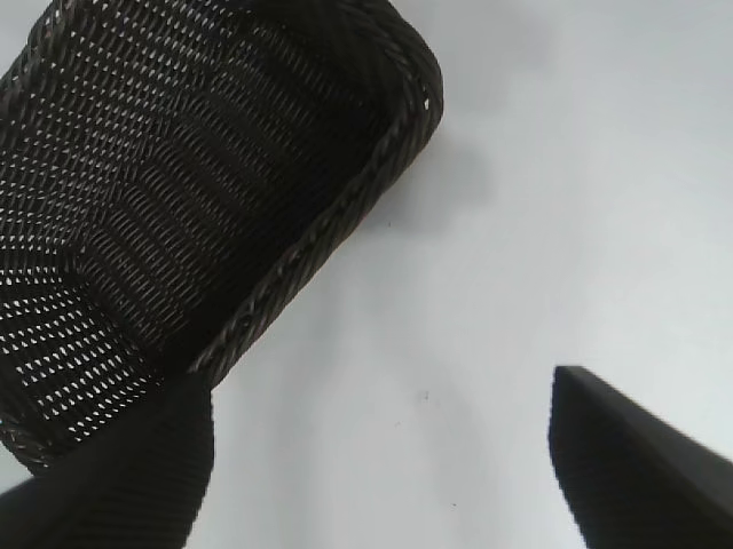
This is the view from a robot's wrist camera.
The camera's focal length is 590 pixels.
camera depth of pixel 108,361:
36 cm
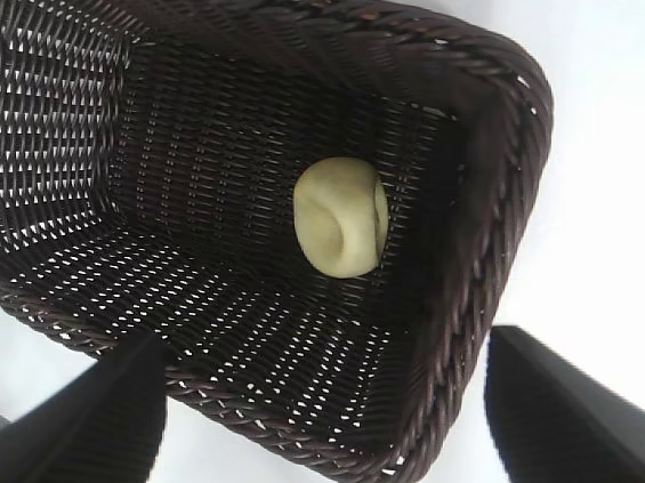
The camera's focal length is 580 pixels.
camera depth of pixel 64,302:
31 cm
